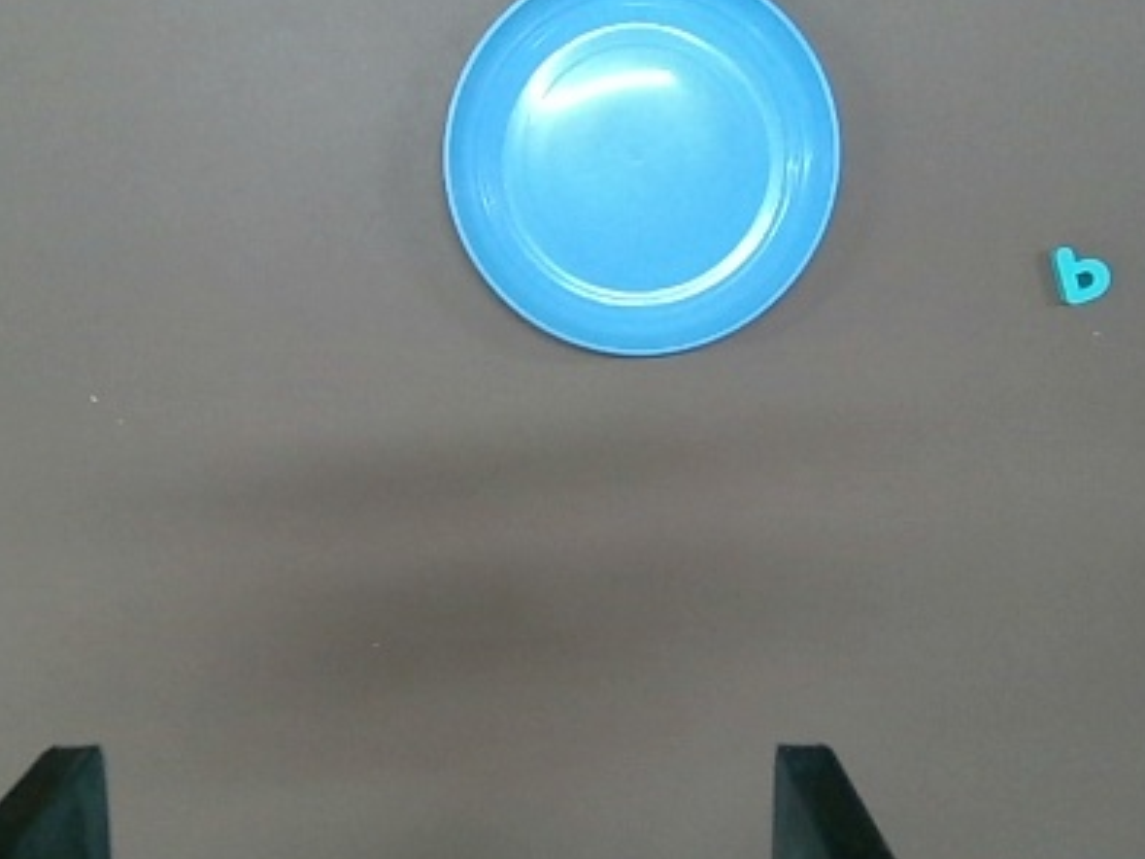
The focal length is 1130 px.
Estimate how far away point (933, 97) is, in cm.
58.5
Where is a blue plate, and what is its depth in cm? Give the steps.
Location: (639, 155)
Opposite edges: (447, 155), (837, 155)
Span in the image = 837 − 447 = 390 px
Actual span ≈ 19.6 cm
Distance = focal length × actual span / span in the image = 1130 × 19.6 / 390 = 56.8 cm
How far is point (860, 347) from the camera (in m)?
0.601
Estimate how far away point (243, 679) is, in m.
0.618
